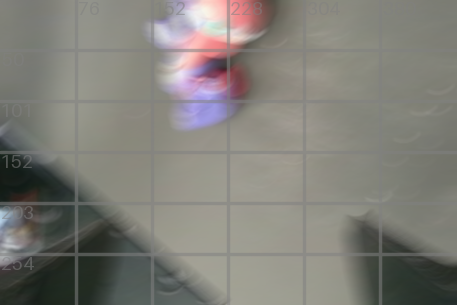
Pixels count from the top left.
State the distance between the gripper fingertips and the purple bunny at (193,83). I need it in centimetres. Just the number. 13.9
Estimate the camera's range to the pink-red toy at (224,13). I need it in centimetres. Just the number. 22.9
